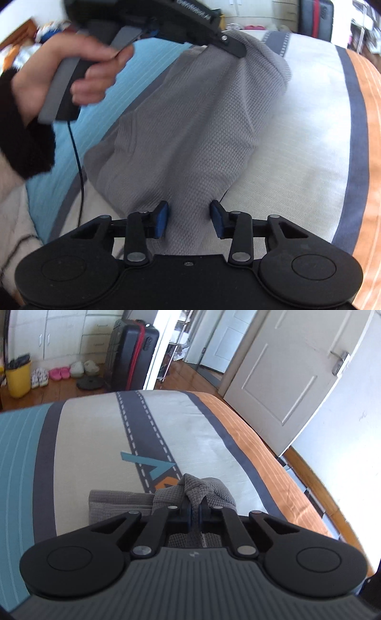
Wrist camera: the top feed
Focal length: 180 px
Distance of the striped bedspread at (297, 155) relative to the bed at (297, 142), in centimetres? 1.7
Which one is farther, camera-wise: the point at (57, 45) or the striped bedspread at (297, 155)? striped bedspread at (297, 155)
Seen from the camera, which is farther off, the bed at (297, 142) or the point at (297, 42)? point at (297, 42)
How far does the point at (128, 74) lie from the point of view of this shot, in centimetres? 38.9
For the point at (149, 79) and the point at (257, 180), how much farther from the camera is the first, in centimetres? 16.2
